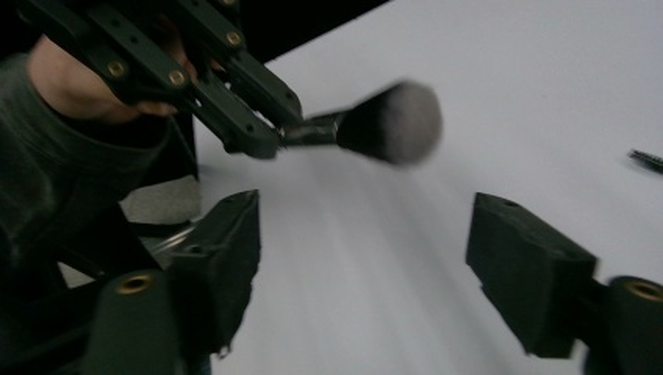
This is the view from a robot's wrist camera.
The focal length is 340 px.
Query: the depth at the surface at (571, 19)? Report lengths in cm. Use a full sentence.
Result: The estimated depth of the surface at (571, 19) from the camera is 31.3 cm.
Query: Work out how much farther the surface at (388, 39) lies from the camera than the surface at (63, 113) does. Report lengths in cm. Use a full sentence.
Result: The offset in depth of the surface at (388, 39) relative to the surface at (63, 113) is 18.2 cm.
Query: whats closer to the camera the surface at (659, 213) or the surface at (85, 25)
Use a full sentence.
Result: Of the surface at (659, 213) and the surface at (85, 25), the lower depth value goes to the surface at (85, 25).
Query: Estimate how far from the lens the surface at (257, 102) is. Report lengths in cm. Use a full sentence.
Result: Measured from the camera, the surface at (257, 102) is 15.9 cm away.
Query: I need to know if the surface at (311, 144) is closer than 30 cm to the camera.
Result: Yes.
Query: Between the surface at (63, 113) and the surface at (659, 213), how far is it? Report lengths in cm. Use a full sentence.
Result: As the crow flies, the surface at (659, 213) to the surface at (63, 113) is 36.2 cm.
